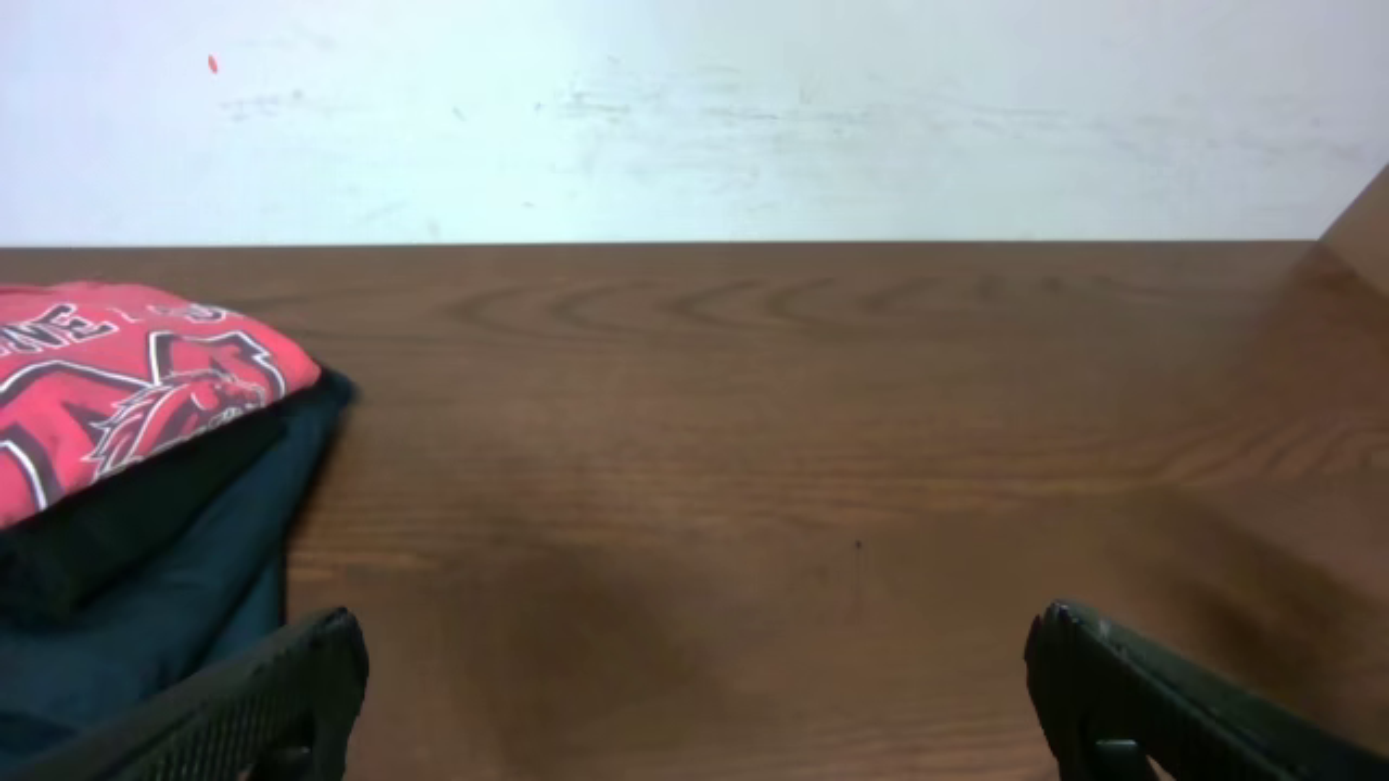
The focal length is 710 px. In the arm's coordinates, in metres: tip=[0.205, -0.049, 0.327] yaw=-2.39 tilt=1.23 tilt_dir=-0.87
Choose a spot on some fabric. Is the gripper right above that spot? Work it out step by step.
Fabric: pixel (137, 367)
Where the gripper would land: below the image
Gap right in the image ≈ -0.268 m
Gap up in the image ≈ 0.222 m
Image right, in the arm's axes = (cos(yaw), sin(yaw)) = (cos(-2.39), sin(-2.39)) = (-0.731, -0.683)
Image up, in the arm's axes = (-sin(yaw), cos(yaw)) = (0.683, -0.731)
Move = gap right × image right + gap up × image up = -0.268 × (-0.731, -0.683) + 0.222 × (0.683, -0.731) = (0.348, 0.021) m
New position = tip + move = (0.205, -0.049) + (0.348, 0.021) = (0.553, -0.028) m
Length of the move = √(0.348² + 0.021²) = 0.349 m
Lined up (within 0.02 m)? 0.349 ≥ 0.02, so no
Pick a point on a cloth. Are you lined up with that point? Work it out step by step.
Cloth: pixel (113, 523)
Where the gripper would land: below the image
Gap right in the image ≈ -0.258 m
Gap up in the image ≈ 0.151 m
Image right, in the arm's axes = (cos(yaw), sin(yaw)) = (cos(-2.39), sin(-2.39)) = (-0.731, -0.683)
Image up, in the arm's axes = (-sin(yaw), cos(yaw)) = (0.683, -0.731)
Move = gap right × image right + gap up × image up = -0.258 × (-0.731, -0.683) + 0.151 × (0.683, -0.731) = (0.292, 0.066) m
New position = tip + move = (0.205, -0.049) + (0.292, 0.066) = (0.497, 0.017) m
Length of the move = √(0.292² + 0.066²) = 0.299 m
Lined up (within 0.02 m)? 0.299 ≥ 0.02, so no
